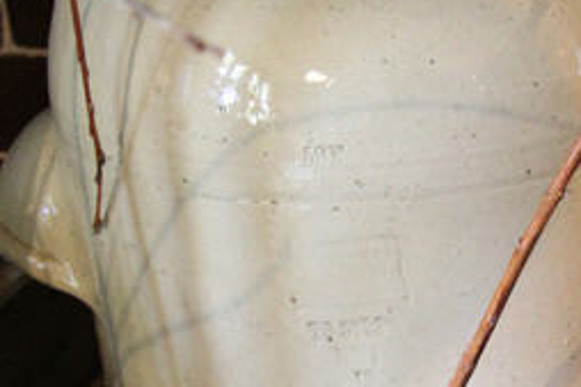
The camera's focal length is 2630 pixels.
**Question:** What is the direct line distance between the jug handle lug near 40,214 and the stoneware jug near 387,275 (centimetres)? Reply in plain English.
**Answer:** Straight-line distance, the jug handle lug near 40,214 to the stoneware jug near 387,275: 19.7 centimeters.

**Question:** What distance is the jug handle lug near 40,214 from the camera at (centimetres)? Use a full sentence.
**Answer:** The distance between the lens and the jug handle lug near 40,214 is 124.7 centimeters.

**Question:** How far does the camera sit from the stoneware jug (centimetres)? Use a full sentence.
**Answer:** Relative to the camera, the stoneware jug sits at a depth of 114.4 centimeters.

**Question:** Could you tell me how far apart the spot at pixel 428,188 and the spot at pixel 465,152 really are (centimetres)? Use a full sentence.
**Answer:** The spot at pixel 428,188 and the spot at pixel 465,152 sit about 2.2 centimeters from each other.

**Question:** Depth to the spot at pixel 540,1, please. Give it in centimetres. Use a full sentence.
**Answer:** The camera's distance to the spot at pixel 540,1 comes out to 112.5 centimeters.

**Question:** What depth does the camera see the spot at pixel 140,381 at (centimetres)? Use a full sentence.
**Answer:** The spot at pixel 140,381 is at a depth of 123.2 centimeters.

